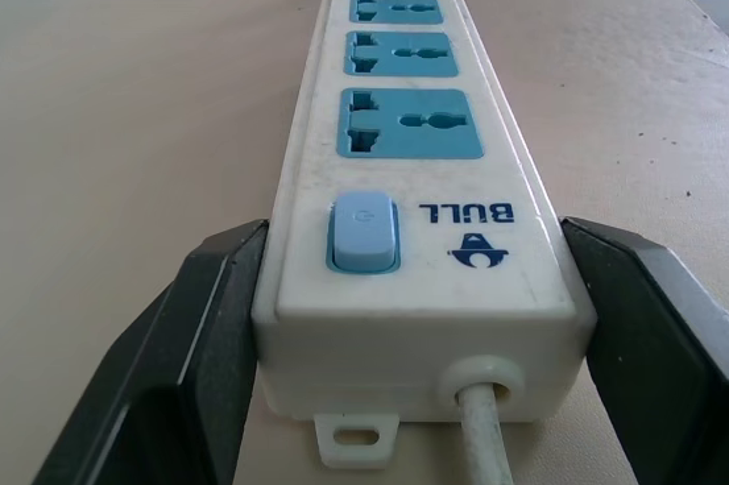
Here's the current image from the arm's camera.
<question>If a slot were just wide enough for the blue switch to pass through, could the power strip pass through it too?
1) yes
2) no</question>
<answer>2</answer>
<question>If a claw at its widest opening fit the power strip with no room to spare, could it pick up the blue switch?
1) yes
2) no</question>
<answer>1</answer>
